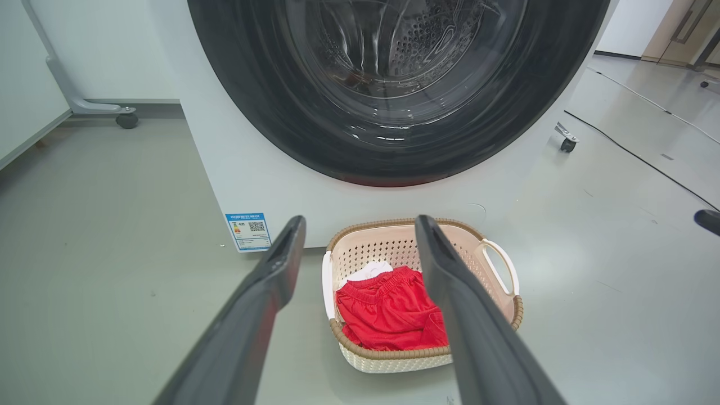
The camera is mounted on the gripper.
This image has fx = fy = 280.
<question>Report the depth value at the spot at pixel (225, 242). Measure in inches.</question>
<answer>Roughly 26.2 inches.</answer>
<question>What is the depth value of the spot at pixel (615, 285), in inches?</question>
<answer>The spot at pixel (615, 285) sits about 26.5 inches away.</answer>
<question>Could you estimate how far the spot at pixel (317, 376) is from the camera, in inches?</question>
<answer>The spot at pixel (317, 376) sits about 18.4 inches away.</answer>
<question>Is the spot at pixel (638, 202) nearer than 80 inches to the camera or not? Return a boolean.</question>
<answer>True</answer>
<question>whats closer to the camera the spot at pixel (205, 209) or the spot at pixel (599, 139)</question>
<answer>The spot at pixel (205, 209) is nearer.</answer>
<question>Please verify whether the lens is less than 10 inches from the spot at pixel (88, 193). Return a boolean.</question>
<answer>False</answer>
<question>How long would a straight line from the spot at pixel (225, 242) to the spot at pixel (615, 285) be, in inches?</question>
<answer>I get 39.0 inches.</answer>
